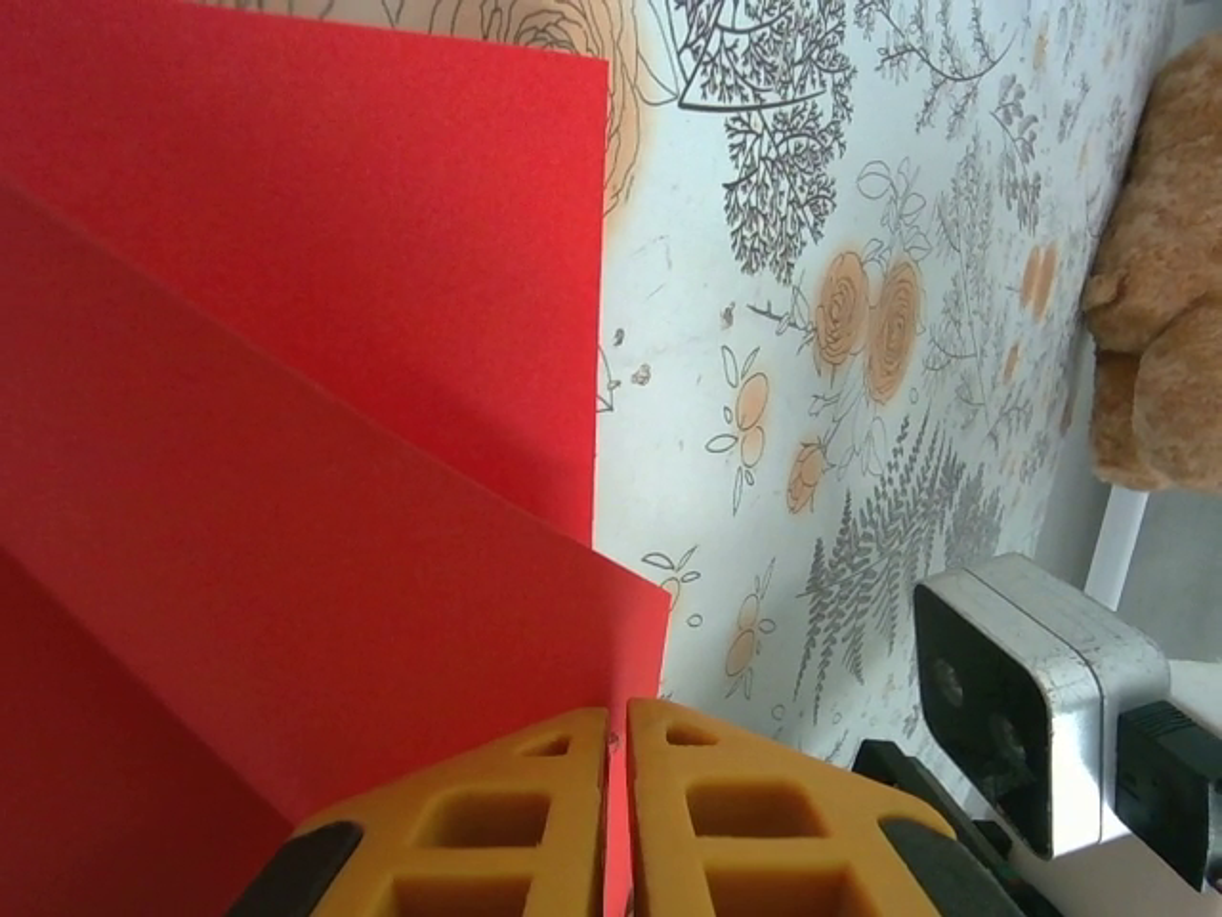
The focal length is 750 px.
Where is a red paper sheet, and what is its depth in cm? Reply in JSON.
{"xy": [375, 199], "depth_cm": 7.5}
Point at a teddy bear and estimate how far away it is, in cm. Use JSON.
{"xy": [1152, 297], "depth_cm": 44.3}
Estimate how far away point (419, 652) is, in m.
0.08
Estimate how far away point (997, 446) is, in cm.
36.4
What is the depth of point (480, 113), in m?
0.08
